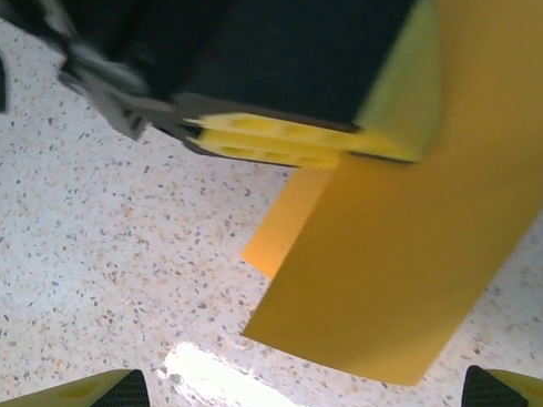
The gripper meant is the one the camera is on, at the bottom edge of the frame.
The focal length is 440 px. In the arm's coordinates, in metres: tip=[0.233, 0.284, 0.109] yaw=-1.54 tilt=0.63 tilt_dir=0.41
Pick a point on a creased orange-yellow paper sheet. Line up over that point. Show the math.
Creased orange-yellow paper sheet: at (348, 292)
Where the gripper would land: (366, 337)
Offset right in the picture ≈ 0.002 m
Offset up in the picture ≈ 0.020 m
Picture right, in the arm's axes = (cos(yaw), sin(yaw)) = (cos(-1.54), sin(-1.54)) = (0.031, -1.000)
Picture up, in the arm's axes = (-sin(yaw), cos(yaw)) = (1.000, 0.031)
Move = offset right × picture right + offset up × picture up = 0.002 × (0.031, -1.000) + 0.020 × (1.000, 0.031) = (0.020, -0.001) m
New position = tip + move = (0.233, 0.284) + (0.020, -0.001) = (0.253, 0.283) m
Distance to move = √(0.020² + (-0.001)²) = 0.02002 m
Lined up before the move (within 0.02 m)? 0.02002 ≥ 0.02, so no
